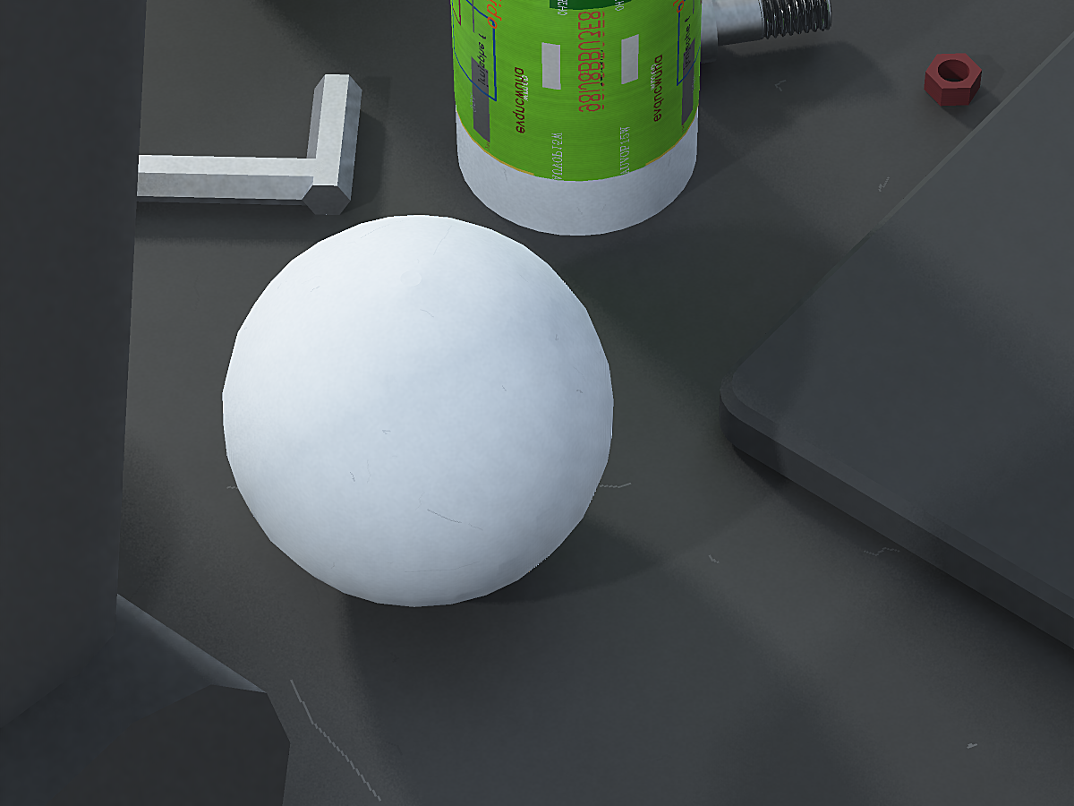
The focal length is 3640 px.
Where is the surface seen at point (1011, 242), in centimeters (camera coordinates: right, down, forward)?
(8.8, -3.0, 67.4)

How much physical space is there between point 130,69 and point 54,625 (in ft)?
0.22

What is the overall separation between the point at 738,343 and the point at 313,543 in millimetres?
109

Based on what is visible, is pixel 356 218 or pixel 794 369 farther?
pixel 356 218

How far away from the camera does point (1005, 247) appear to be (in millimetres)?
673

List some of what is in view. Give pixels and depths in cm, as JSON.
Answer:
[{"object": "nut", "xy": [954, 70], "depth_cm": 71.8}]

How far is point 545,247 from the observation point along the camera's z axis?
2.267ft

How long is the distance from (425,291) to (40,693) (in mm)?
213

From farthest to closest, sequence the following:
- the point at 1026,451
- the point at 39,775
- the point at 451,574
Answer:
the point at 1026,451 > the point at 451,574 > the point at 39,775

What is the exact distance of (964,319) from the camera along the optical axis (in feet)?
2.17

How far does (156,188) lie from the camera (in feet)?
2.28

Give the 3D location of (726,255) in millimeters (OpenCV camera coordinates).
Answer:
(36, -28, 689)

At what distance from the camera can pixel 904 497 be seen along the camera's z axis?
2.083 ft

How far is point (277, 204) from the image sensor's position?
69.9 cm

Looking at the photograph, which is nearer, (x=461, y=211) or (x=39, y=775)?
(x=39, y=775)

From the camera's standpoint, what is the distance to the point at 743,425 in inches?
25.59

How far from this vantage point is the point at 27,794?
1.255 ft

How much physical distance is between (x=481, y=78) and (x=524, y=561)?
0.11 meters
